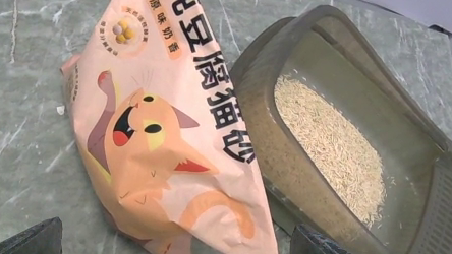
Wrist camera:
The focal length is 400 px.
Getting the litter box seen at (x=417, y=237) to the orange litter bag seen at (x=164, y=142) means moving it which way on screen, right or left? left
Would getting the litter box seen at (x=417, y=237) to the orange litter bag seen at (x=164, y=142) involve moving it closer to the camera or farther from the camera? closer
Should the orange litter bag seen at (x=164, y=142) go down or up in the frame in order to reach the litter box seen at (x=417, y=237)? down
